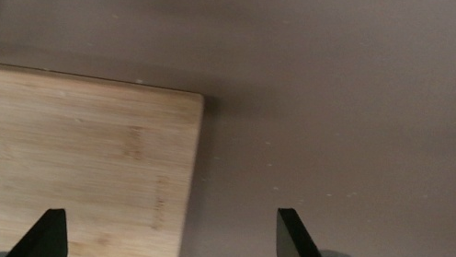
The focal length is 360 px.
From the fingertips, how far forward (along the gripper axis) is the cutting board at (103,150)? Use cm.
Roughly 16.7 centimeters.
Is the cutting board on the left or right of the gripper as seen in the photo?
For the cutting board, it's left.
